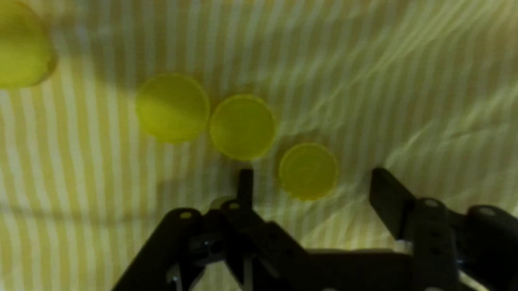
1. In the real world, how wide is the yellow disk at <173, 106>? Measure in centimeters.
3
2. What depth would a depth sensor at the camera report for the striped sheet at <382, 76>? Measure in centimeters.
15
